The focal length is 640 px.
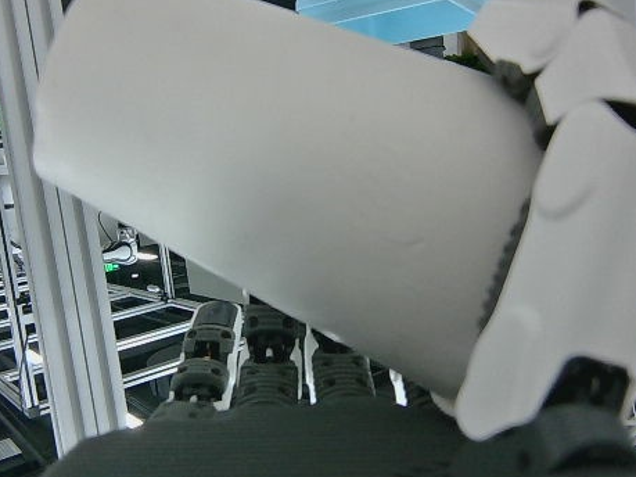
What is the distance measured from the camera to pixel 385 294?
0.11m

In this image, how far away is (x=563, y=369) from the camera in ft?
0.28

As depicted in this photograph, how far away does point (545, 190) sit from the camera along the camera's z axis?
9.1 centimetres

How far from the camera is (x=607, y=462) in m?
0.08

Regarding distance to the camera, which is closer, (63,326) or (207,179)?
(207,179)

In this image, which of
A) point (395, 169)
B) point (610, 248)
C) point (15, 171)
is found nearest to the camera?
point (610, 248)

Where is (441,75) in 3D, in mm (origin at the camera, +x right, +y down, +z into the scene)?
(21, -28, 112)

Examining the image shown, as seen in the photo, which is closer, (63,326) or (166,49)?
(166,49)

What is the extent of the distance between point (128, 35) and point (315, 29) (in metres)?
0.04

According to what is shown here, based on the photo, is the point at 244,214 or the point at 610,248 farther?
the point at 244,214

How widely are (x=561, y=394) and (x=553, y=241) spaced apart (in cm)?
2.0

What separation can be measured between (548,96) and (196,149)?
0.06m

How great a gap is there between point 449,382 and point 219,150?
0.193 ft

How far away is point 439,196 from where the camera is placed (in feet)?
0.35

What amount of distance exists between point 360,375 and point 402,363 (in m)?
0.05

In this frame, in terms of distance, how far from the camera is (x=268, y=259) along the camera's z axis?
11.8 centimetres

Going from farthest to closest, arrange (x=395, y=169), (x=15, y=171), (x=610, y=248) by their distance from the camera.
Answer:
(x=15, y=171) > (x=395, y=169) > (x=610, y=248)

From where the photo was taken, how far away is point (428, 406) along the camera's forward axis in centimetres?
10.4

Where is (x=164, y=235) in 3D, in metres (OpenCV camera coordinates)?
(-0.032, -0.001, 0.131)

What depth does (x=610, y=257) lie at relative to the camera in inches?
3.34

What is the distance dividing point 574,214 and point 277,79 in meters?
0.05

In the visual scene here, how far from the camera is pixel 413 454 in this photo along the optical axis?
0.09 m

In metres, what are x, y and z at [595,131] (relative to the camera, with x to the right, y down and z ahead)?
(0.037, -0.015, 0.089)
